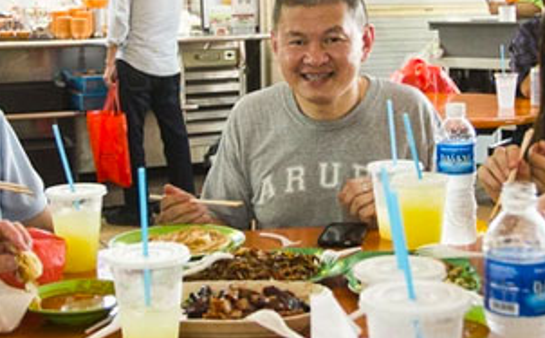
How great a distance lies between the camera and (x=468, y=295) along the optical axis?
1.22m

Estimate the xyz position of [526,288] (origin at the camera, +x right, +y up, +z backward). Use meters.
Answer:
(0.36, -0.17, -1.25)

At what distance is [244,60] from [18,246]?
623 centimetres

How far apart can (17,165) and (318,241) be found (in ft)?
3.47

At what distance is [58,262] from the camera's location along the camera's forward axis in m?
2.16

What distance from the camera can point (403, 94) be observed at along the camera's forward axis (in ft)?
10.4

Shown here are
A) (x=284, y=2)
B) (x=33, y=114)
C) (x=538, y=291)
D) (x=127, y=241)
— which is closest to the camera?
(x=538, y=291)

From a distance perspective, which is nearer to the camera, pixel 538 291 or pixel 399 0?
pixel 538 291

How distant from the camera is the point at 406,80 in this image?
5.71m

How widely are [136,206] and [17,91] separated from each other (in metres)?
1.40

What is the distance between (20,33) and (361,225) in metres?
5.63

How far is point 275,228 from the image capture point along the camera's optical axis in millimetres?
2866

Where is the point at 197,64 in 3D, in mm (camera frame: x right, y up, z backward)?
(-676, 946, -7783)

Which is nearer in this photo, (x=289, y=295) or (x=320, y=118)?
(x=289, y=295)

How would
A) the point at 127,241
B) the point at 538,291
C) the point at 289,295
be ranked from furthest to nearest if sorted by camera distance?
the point at 127,241
the point at 289,295
the point at 538,291

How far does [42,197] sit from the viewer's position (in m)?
2.76

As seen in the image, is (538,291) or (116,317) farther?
(116,317)

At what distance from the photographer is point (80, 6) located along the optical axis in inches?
364

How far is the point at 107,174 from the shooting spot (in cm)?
660

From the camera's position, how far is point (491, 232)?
141 centimetres

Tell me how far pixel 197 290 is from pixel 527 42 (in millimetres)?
4587

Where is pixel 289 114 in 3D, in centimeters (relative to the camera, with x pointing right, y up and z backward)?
(6, 20, -312)

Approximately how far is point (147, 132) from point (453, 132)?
5.50m
